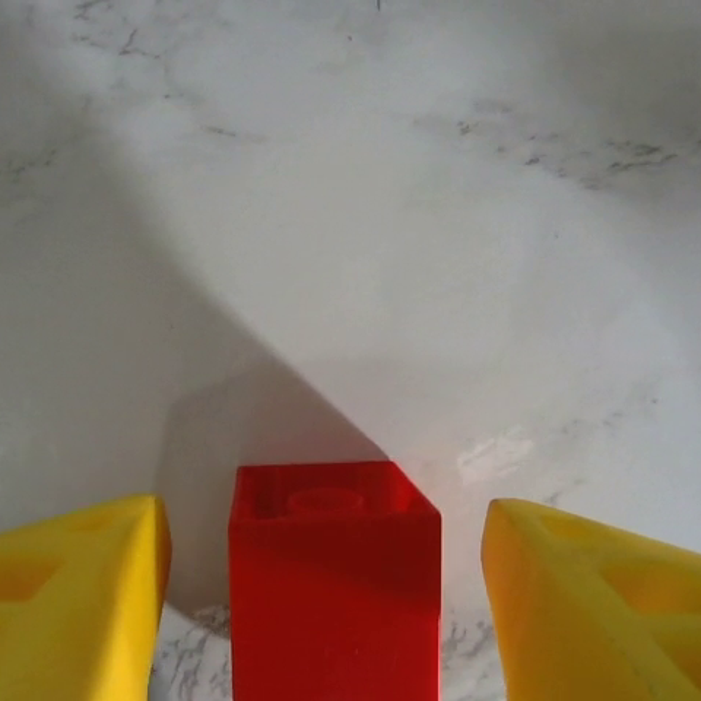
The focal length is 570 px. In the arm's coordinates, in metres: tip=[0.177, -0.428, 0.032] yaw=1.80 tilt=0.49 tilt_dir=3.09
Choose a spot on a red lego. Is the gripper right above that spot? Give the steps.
Red lego: at (333, 544)
Where the gripper would land: (326, 526)
Gap right in the picture: about -0.001 m
Gap up in the picture: about 0.002 m
Picture right, in the arm's axes = (cos(yaw), sin(yaw)) = (cos(1.80), sin(1.80)) = (-0.227, 0.974)
Picture up, in the arm's axes = (-sin(yaw), cos(yaw)) = (-0.974, -0.227)
Move = gap right * picture right + gap up * picture up = -0.001 * (-0.227, 0.974) + 0.002 * (-0.974, -0.227) = (-0.002, -0.001) m
Target = tip + move = (0.177, -0.428) + (-0.002, -0.001) = (0.175, -0.429) m
Distance to move = sqrt((-0.002)^2 + (-0.001)^2) = 0.002 m
Lined up (within 0.02 m)? 0.002 < 0.02, so yes
